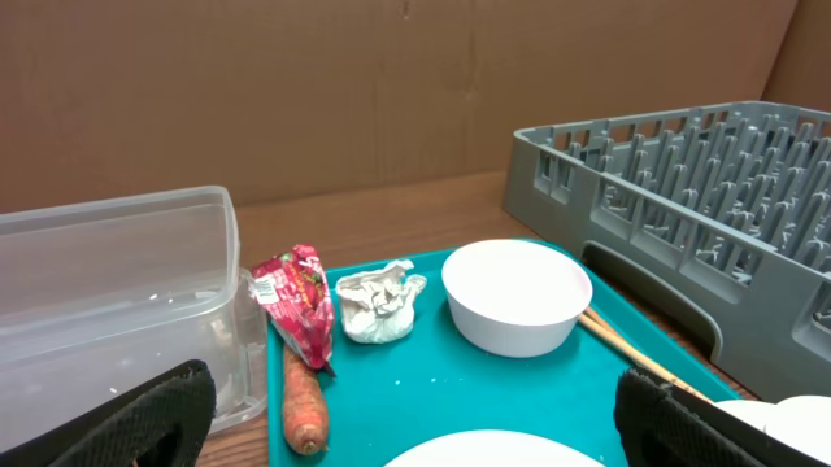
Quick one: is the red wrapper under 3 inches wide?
Yes.
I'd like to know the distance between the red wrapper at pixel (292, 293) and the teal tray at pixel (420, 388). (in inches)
5.3 inches.
